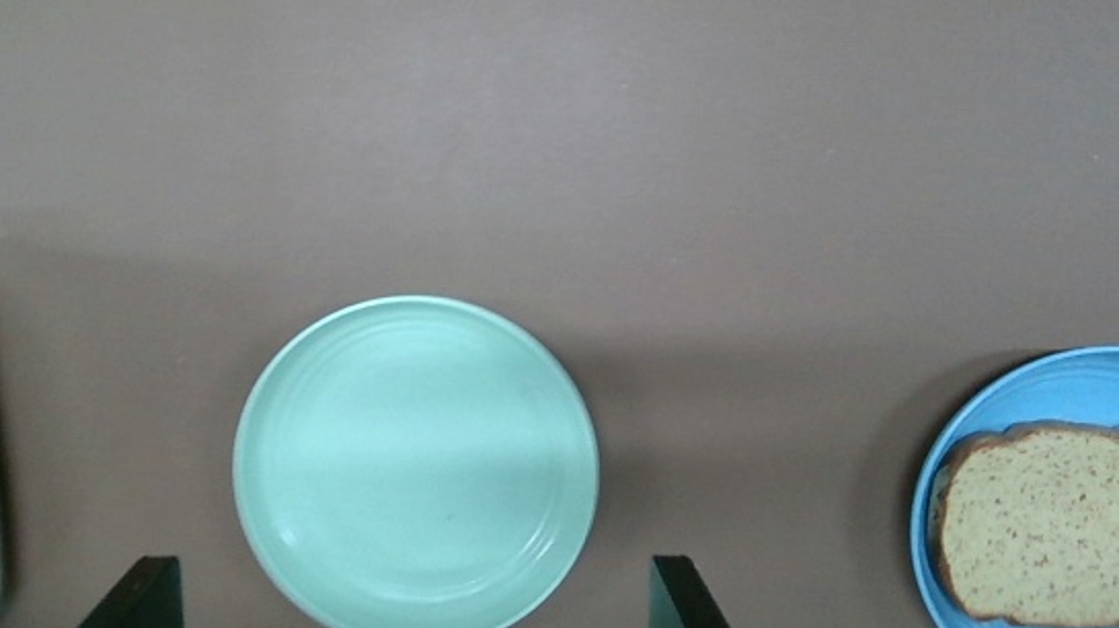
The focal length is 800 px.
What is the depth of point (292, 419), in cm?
45.1
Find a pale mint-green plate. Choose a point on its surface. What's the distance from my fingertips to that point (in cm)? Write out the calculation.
Where the fingertips would meet: pixel (418, 574), depth ~ 16.4 cm
Pale mint-green plate: pixel (417, 458), depth ~ 45.1 cm
Ahead = object depth - fingertip depth = 45.1 - 16.4 = 28.7 cm
Right of the fingertips ~ -1.8 cm
Down from the fingertips ~ 4.3 cm
Total distance = sqrt(ahead**2 + right**2 + down**2) = sqrt(28.7**2 + (-1.8)**2 + 4.3**2) = 29.1 cm
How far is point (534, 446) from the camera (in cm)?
44.3
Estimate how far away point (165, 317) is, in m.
0.459
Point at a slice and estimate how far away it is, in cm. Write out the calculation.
Position in the image: (1025, 530)
Opposite edges: (1025, 423), (1025, 624)
Size in the image = 624 - 423 = 201 px
True size ~ 10.9 cm
Depth = focal length * true size / size in the image = 800 * 10.9 / 201 = 43.4 cm
